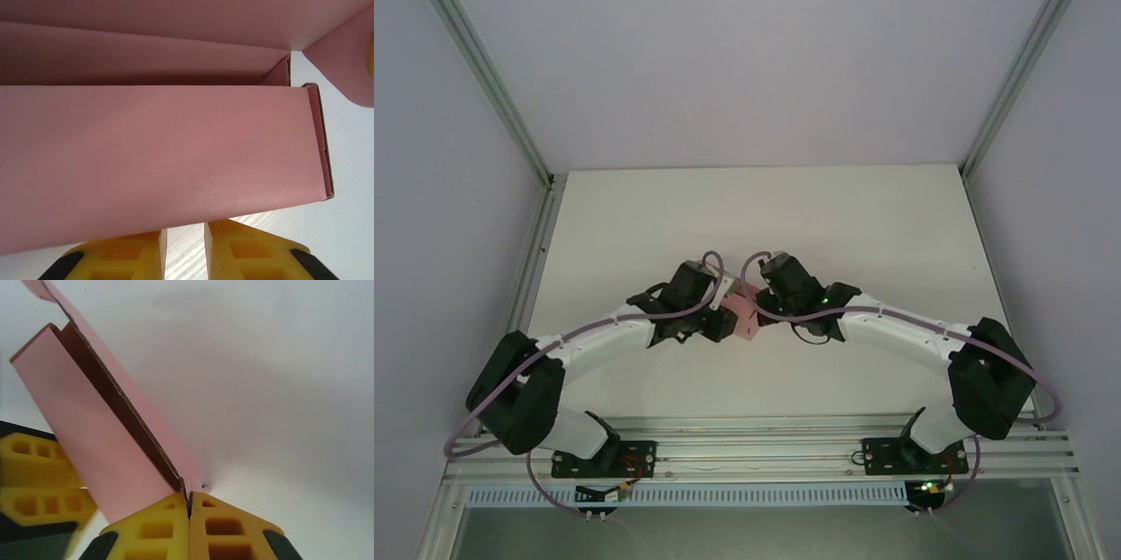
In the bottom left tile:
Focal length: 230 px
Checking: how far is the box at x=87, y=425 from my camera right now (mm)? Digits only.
120
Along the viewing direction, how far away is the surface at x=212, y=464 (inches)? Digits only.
8.2
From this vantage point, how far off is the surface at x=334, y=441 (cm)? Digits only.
18.7
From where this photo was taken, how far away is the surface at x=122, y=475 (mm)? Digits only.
114
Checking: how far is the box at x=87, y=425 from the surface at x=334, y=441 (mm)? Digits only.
187
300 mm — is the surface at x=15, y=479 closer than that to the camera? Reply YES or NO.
YES
